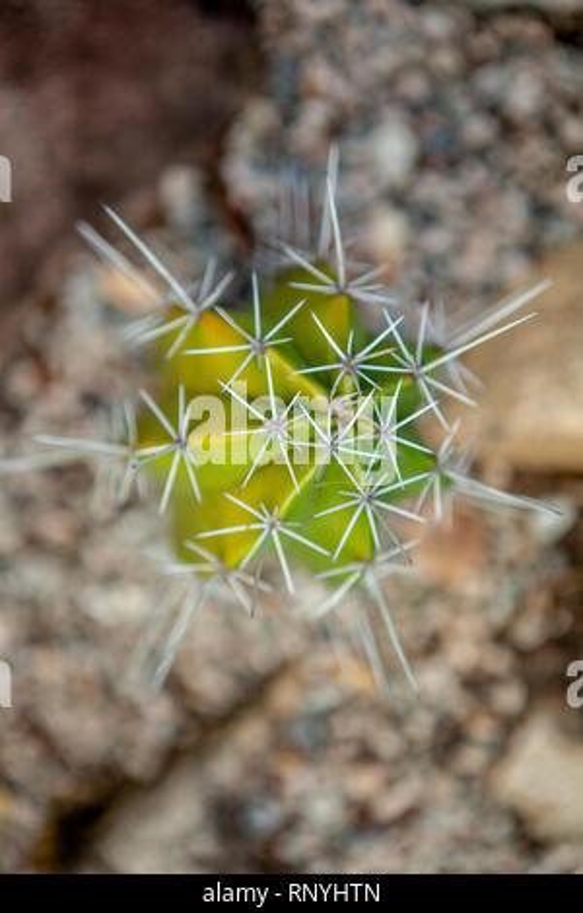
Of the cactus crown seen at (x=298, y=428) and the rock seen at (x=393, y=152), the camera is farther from the rock.
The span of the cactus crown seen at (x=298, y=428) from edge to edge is 11 cm.
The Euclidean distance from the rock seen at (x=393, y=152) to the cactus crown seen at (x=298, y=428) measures 12 cm.
